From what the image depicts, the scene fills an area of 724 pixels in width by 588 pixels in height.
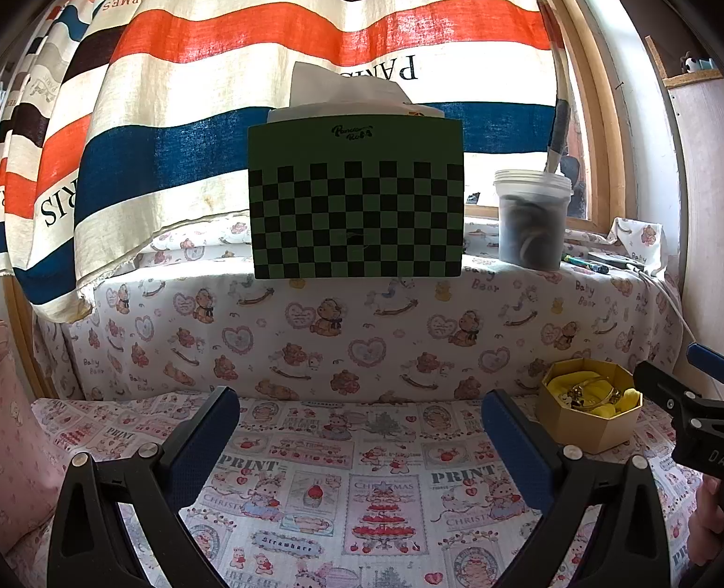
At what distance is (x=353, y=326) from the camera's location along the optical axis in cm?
26.3

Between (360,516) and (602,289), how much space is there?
0.32m

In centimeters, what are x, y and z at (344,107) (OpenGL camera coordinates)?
(-1.3, 15.4, -20.1)

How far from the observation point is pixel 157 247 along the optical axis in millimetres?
346

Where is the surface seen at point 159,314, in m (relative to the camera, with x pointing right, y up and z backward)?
(-0.226, -0.020, -0.262)

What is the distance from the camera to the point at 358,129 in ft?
0.63

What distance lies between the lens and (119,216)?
0.15 meters

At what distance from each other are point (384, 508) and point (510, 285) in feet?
0.72

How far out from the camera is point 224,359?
0.901 feet

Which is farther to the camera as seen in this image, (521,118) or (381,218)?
(521,118)

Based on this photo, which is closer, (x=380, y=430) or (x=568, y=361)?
(x=380, y=430)

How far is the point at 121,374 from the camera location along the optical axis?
11.12 inches

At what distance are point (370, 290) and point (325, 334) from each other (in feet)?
0.20

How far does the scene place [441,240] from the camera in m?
0.22

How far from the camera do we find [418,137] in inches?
7.58

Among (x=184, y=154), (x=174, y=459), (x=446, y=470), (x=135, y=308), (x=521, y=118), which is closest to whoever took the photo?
(x=174, y=459)

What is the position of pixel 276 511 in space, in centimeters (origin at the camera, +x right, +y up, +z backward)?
(-5.8, -14.8, -14.8)

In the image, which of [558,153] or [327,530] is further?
[558,153]

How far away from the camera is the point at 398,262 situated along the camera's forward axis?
0.735ft

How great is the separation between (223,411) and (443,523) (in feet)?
0.53

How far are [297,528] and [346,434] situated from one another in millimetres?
107

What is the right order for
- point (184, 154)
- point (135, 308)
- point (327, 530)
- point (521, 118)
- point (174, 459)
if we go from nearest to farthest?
point (174, 459), point (327, 530), point (184, 154), point (521, 118), point (135, 308)

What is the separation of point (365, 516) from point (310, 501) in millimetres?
40
